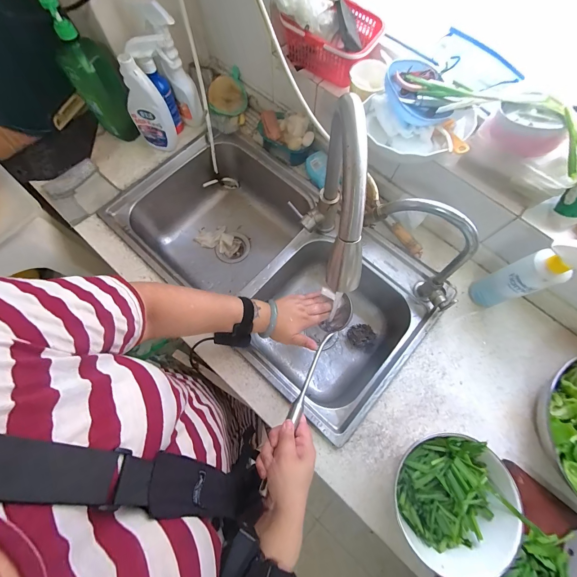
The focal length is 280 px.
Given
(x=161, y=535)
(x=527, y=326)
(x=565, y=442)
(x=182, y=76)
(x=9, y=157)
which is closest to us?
(x=161, y=535)

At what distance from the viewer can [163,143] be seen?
75.2 centimetres

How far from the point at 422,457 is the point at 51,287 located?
0.60 metres

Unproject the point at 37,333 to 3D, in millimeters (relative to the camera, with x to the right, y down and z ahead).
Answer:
(-213, 38, 237)

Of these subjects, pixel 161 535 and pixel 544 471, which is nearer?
pixel 161 535

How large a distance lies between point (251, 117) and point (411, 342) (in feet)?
2.46

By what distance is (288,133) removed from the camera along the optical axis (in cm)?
71.5

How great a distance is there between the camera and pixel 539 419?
21.40 inches

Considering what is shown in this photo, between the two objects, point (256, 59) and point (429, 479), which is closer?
point (429, 479)

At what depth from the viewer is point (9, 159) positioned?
2.518 feet

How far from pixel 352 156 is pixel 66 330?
0.33m

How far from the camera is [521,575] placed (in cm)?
45.2

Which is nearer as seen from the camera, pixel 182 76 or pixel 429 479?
pixel 429 479

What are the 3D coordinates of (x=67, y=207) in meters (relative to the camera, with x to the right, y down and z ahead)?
(-0.580, -0.213, 0.733)

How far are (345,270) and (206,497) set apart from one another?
0.35 meters

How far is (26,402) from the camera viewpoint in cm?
20.9

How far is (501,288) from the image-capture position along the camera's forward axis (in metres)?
0.55

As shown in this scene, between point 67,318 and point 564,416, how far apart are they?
2.754ft

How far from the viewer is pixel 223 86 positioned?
0.78m

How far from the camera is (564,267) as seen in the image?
45.2cm

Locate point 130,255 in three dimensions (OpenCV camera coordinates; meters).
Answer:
(-0.381, -0.081, 0.673)

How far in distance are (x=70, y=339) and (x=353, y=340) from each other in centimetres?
63.2

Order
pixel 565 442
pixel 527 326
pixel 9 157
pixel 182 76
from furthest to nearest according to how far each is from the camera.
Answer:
pixel 9 157
pixel 182 76
pixel 527 326
pixel 565 442
